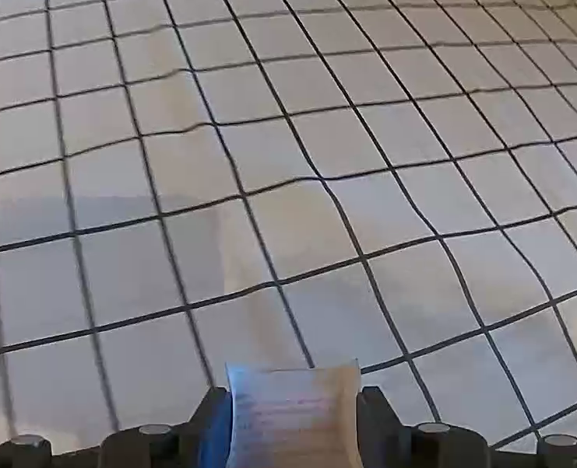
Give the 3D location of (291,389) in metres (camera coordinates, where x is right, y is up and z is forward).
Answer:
(0.001, -0.040, 0.148)

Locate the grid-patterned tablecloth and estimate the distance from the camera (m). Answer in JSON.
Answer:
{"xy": [222, 150], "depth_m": 0.280}

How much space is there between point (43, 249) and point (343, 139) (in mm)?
155

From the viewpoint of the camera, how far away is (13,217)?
0.794 ft

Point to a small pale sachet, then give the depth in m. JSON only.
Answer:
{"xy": [296, 445], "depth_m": 0.143}

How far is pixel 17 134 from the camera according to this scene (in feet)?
0.89

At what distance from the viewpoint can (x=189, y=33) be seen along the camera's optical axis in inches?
13.19

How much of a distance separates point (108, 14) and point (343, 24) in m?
0.15

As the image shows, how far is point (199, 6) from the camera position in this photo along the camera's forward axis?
0.35m

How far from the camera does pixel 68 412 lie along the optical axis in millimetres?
195

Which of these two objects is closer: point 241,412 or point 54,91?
point 241,412

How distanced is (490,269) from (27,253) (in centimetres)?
20.6

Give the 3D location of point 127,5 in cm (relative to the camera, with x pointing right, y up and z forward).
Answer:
(-10.4, 14.9, 34.8)

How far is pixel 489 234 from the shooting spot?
10.60 inches

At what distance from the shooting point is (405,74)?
0.34m

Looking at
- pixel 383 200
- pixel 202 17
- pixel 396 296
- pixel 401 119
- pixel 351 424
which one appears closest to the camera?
pixel 351 424

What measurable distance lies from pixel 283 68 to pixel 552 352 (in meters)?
0.21

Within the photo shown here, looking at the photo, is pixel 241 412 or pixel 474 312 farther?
pixel 474 312

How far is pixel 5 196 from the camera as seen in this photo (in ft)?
0.81
